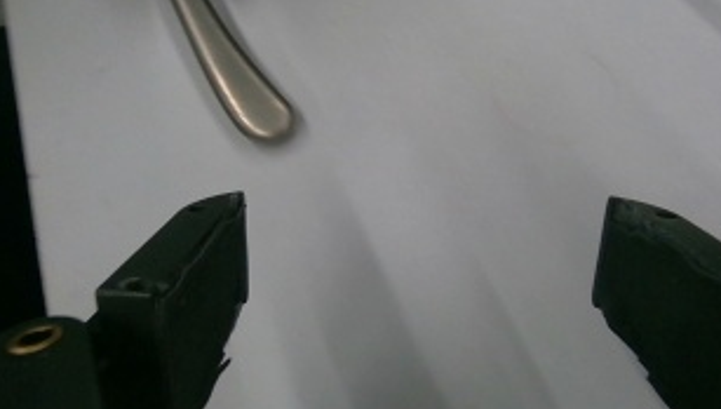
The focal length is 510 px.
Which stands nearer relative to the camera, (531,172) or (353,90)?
(531,172)

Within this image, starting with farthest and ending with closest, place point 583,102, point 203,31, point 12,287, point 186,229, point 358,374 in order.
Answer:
1. point 12,287
2. point 203,31
3. point 583,102
4. point 358,374
5. point 186,229

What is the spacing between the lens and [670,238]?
0.08 meters

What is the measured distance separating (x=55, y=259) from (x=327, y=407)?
97mm

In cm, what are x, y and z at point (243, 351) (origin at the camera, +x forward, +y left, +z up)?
(13.7, 3.1, -3.9)

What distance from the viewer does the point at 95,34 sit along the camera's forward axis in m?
0.20

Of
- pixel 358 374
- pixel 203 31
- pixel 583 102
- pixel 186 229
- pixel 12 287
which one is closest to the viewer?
pixel 186 229

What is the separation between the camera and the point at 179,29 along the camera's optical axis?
19.5cm

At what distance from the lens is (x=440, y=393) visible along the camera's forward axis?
126 millimetres

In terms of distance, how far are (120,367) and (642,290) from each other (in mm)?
79

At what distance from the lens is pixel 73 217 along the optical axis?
0.539ft

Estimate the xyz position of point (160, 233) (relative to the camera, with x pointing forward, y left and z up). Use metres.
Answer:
(0.080, 0.031, -0.005)

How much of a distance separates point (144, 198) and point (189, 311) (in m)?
0.10

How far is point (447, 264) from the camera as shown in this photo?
14.0 cm

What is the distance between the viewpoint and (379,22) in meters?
0.18

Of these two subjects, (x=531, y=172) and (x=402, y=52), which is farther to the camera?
(x=402, y=52)

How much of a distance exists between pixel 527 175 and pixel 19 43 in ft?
0.66

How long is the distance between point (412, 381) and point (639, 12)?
143 mm

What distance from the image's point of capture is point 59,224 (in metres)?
0.16

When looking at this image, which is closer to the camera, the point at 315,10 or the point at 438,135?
the point at 438,135

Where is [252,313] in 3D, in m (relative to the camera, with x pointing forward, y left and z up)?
(0.141, 0.029, -0.030)

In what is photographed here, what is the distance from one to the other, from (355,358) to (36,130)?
142mm

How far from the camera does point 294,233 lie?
15.1 cm
